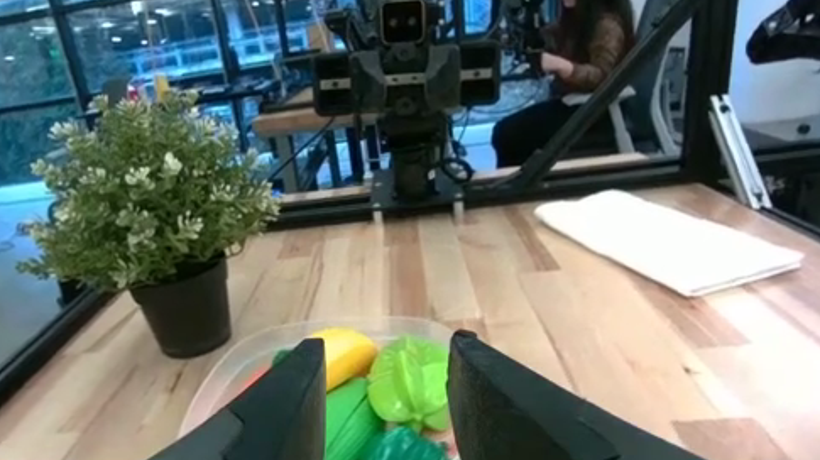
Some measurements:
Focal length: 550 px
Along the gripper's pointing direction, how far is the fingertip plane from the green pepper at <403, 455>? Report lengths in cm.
About 12.4 cm.

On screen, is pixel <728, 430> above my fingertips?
No.

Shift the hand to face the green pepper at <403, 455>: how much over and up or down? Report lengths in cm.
2.5 cm right, then 12.4 cm down.

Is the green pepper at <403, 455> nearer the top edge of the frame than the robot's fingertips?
No.

